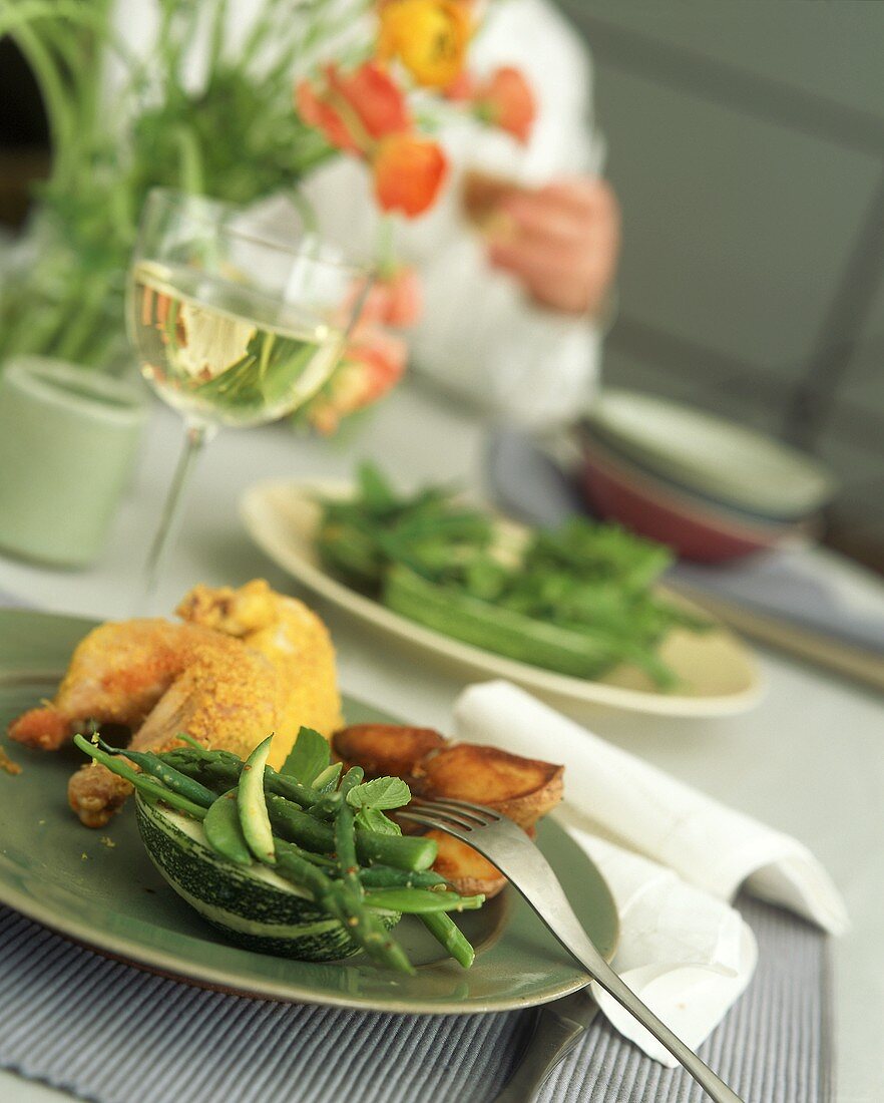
End to end, the red bowl @ [675, 511] spans about 16.4cm.
The wine glass @ [233, 321] is roughly 10.0cm across.
As for the red bowl @ [675, 511] and the wine glass @ [233, 321], the farther away is the red bowl.
Comparing the fried chicken piece @ [194, 683] with the white folded napkin @ [659, 863], the nearer to the camera is the fried chicken piece.
